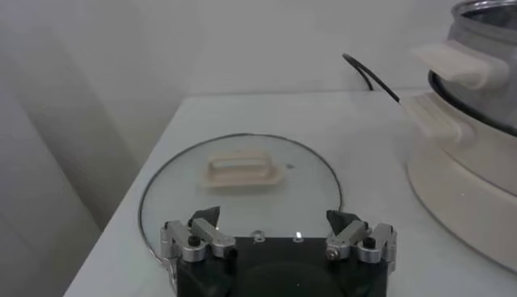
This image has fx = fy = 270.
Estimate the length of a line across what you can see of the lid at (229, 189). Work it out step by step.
Physical size ≈ 28.7 cm
Edge pixels: (142, 197), (338, 180)
Size in the image = sqrt((338 - 142)^2 + (197 - 180)^2) = 197 px
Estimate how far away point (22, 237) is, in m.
0.522
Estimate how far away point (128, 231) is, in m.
0.347
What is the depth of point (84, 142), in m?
0.734
